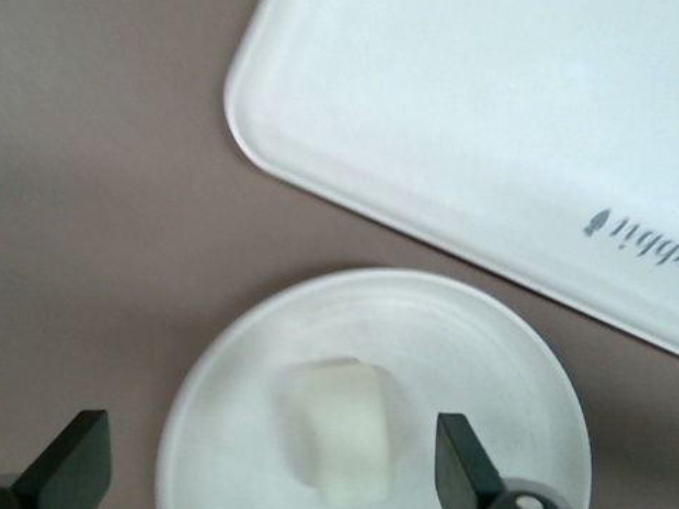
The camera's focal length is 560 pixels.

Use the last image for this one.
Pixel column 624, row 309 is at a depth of twenty-eight centimetres.
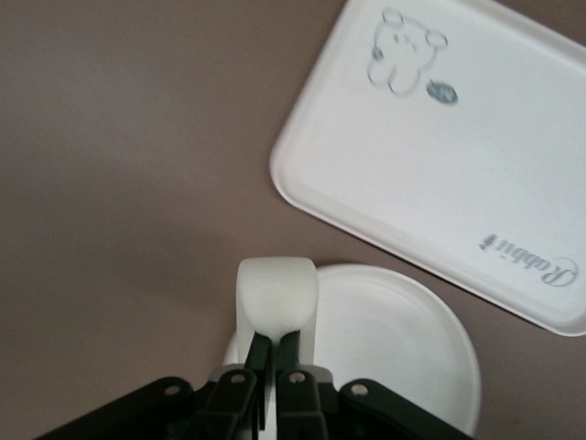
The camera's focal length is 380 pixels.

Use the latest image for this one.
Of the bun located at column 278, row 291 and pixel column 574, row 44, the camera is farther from pixel column 574, row 44.
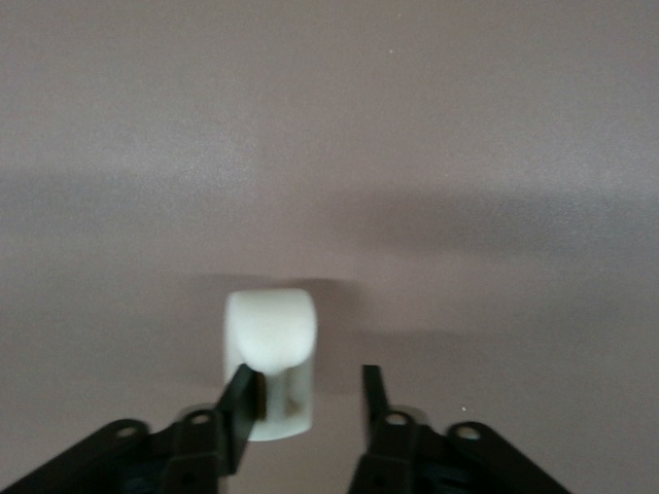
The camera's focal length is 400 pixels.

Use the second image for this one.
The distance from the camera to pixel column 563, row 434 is thirty centimetres.
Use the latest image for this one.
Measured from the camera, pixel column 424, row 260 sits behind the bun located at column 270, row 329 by five centimetres.
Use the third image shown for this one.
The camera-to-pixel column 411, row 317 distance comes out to twenty centimetres.
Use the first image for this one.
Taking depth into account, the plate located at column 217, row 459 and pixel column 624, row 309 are twenty-one centimetres apart.
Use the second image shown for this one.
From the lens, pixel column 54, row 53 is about thirty centimetres away.
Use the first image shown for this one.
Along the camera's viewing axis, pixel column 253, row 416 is twenty-five centimetres out.
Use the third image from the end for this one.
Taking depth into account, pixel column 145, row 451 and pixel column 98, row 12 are twenty centimetres apart.
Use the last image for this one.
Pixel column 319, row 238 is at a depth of nineteen centimetres.
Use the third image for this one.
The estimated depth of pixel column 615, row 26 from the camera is eighteen centimetres.
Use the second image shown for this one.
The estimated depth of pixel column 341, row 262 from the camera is thirty centimetres.
